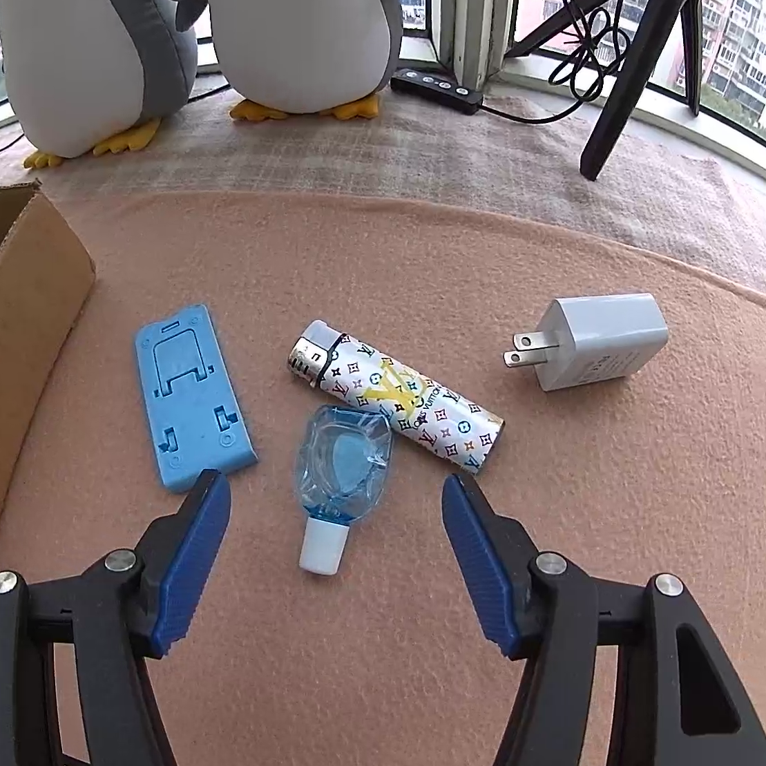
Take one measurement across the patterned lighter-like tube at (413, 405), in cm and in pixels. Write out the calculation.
Actual size ≈ 8.0 cm
Endpoints: (297, 341), (490, 448)
Apparent size = √((490 - 297)² + (448 - 341)²) = 221 px
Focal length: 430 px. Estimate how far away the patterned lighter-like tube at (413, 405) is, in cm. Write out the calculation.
Distance = focal length × actual size / apparent size = 430 × 8.0 / 221 = 15.6 cm
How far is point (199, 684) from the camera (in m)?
0.114
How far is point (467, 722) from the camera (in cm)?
10.0
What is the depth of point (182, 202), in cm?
22.2
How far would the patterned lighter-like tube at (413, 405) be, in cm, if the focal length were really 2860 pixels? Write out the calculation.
Distance = focal length × actual size / apparent size = 2860 × 8.0 / 221 = 103.5 cm
